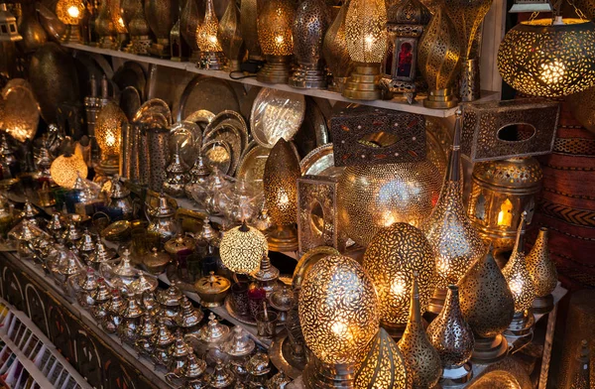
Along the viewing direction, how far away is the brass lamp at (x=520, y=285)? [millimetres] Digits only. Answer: 2416
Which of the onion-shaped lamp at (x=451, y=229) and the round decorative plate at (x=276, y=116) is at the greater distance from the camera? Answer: round decorative plate
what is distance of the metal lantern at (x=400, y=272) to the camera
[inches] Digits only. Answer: 89.3
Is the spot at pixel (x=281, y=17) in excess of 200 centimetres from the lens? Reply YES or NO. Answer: YES
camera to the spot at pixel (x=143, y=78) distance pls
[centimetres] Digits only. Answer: 390.3
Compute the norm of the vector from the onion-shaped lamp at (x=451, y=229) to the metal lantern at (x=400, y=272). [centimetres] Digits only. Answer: 23.9
